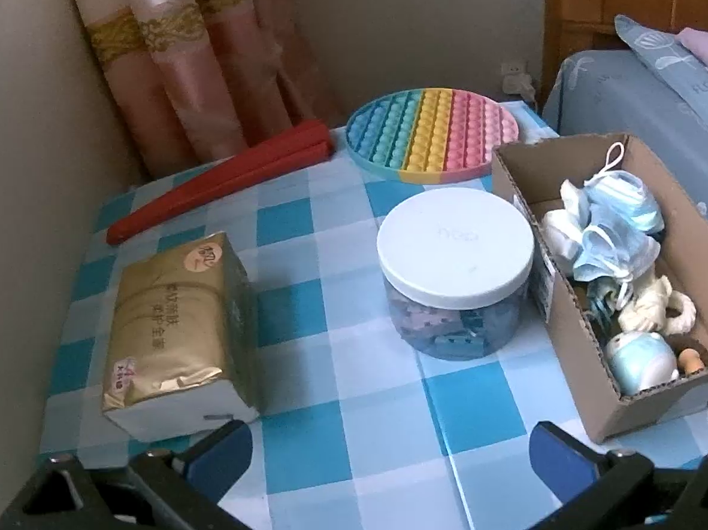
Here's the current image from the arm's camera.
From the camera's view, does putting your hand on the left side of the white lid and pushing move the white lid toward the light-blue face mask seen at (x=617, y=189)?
yes
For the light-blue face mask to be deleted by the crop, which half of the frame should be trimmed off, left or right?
right
